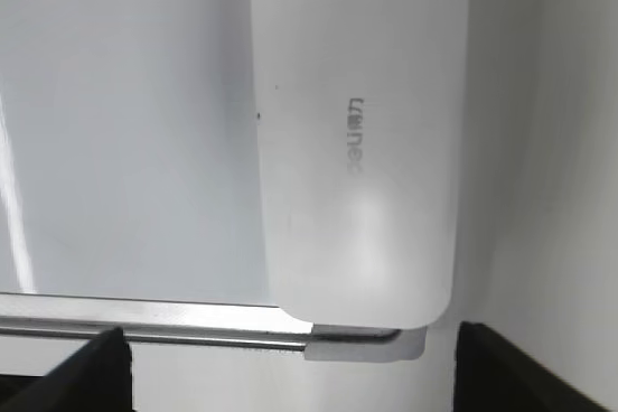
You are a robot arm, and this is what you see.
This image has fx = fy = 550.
Operator: How much distance separates the camera from the eraser at (361, 156) (mm)? Leave out the unit.
Robot: 171
Operator: Operator question: how far should I jog the arm left/right and up/down to center on the eraser at (361, 156) (mm)? Leave out the unit. Positive means right and down.
Robot: [23, -29]
